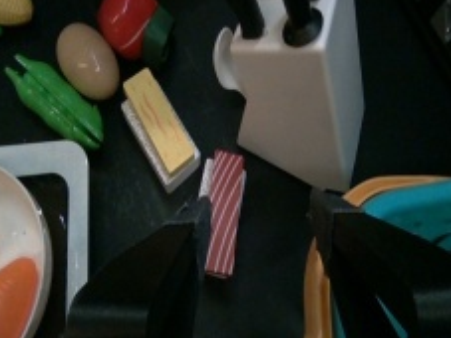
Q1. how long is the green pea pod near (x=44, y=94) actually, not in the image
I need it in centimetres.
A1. ~8.8 centimetres

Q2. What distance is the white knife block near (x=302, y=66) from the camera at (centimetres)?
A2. ~19.5 centimetres

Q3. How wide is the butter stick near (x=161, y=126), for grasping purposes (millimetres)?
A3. ~42 millimetres

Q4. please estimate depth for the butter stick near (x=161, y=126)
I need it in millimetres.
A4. ~268 millimetres

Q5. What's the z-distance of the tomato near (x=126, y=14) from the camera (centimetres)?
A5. ~28.9 centimetres

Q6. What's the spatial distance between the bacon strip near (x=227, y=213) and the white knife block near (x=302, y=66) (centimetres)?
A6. ~10.8 centimetres

